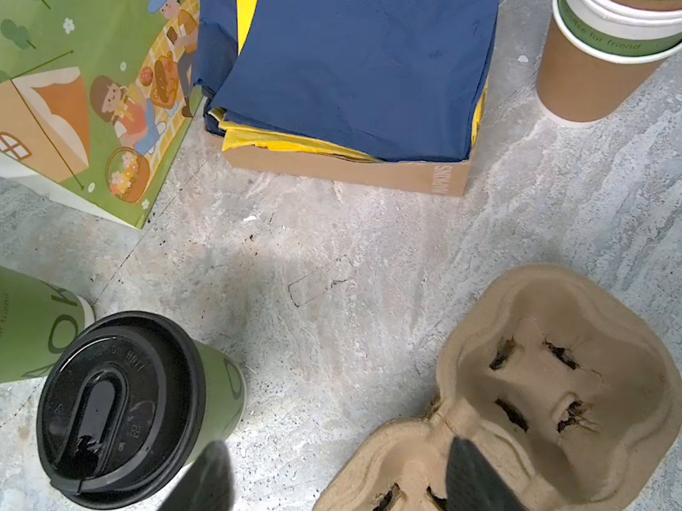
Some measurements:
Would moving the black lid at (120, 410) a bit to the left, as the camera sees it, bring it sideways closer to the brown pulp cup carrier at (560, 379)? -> no
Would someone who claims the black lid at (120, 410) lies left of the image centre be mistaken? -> no
